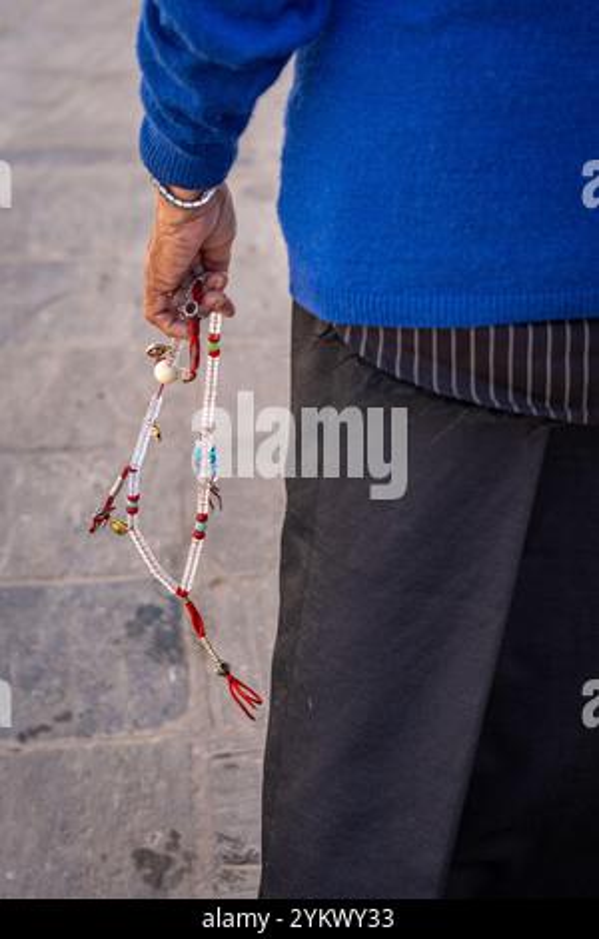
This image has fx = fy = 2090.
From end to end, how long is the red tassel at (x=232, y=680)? about 0.10m
